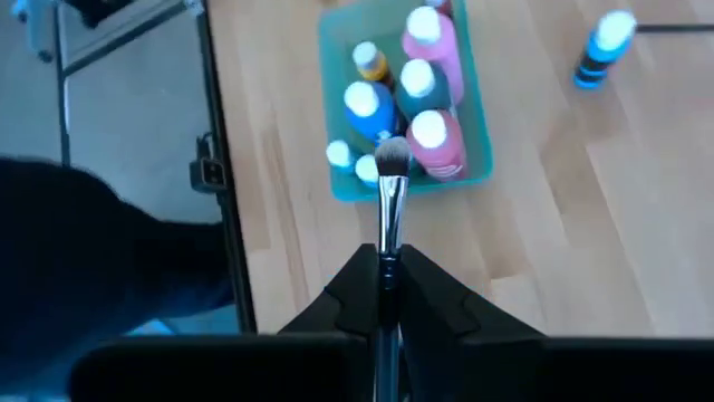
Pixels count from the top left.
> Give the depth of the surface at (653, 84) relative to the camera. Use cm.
39.0 cm.
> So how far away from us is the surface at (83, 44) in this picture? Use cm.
210.1 cm.
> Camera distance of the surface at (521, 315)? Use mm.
406 mm.
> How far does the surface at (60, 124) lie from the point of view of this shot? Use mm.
2085 mm.
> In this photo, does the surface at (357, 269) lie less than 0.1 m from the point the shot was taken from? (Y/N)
Y.
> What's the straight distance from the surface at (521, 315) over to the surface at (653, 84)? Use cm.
29.0 cm.
